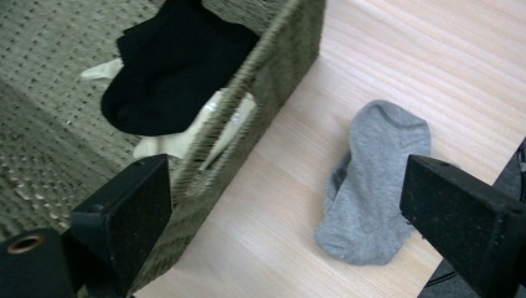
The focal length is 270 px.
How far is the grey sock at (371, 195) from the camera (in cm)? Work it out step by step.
Real span ≈ 13.7 cm
Opposite edges: (355, 265), (393, 103)
Span in the image = √((393 − 355)² + (265 − 103)²) = 166 px
Distance from the camera = focal length × real span / span in the image = 270 × 13.7 / 166 = 22.3 cm
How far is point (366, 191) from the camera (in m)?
0.21
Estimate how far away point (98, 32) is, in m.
0.30
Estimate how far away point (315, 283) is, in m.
0.24
